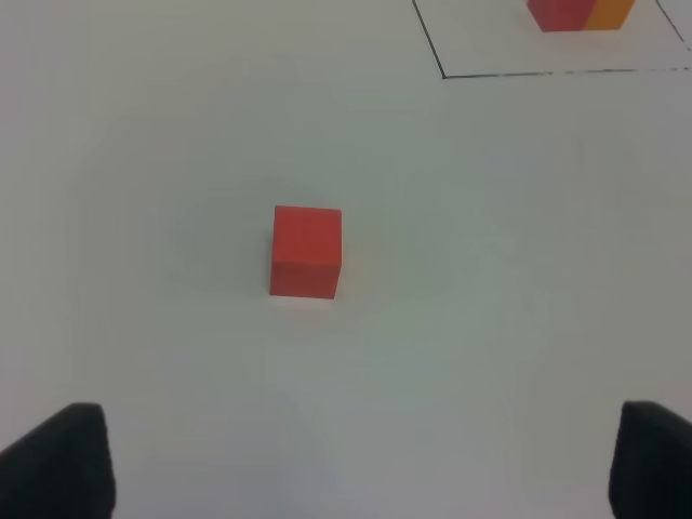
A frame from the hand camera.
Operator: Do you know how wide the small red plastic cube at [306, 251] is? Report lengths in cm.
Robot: 3.9 cm
